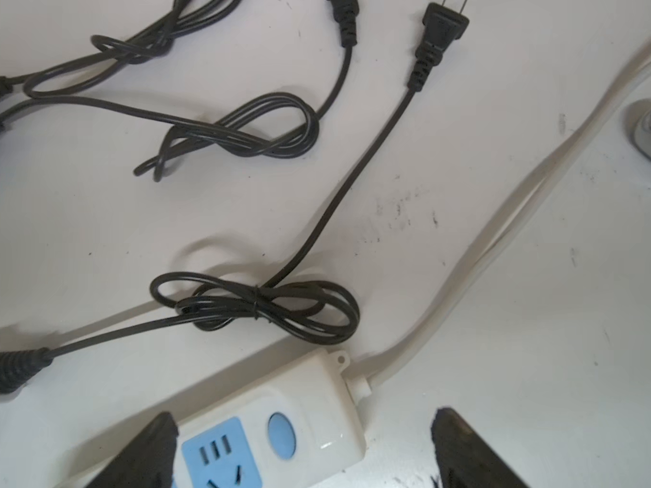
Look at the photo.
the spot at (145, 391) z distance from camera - 19.5 cm.
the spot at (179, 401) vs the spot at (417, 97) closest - The spot at (179, 401).
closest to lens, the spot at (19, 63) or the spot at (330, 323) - The spot at (330, 323).
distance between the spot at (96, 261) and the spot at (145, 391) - 9.2 cm.
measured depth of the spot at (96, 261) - 21.5 cm.
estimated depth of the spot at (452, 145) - 22.0 cm.
